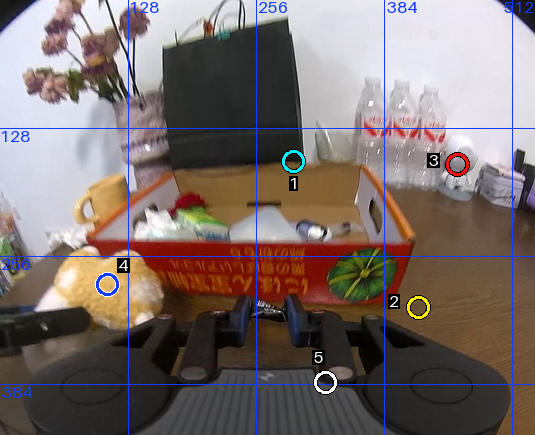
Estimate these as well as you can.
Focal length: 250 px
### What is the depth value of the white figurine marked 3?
379mm

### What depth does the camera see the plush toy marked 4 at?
134mm

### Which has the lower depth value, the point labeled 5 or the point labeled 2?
the point labeled 5

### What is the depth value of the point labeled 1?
407mm

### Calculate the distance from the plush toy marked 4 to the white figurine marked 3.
577mm

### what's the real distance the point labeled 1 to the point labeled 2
303mm

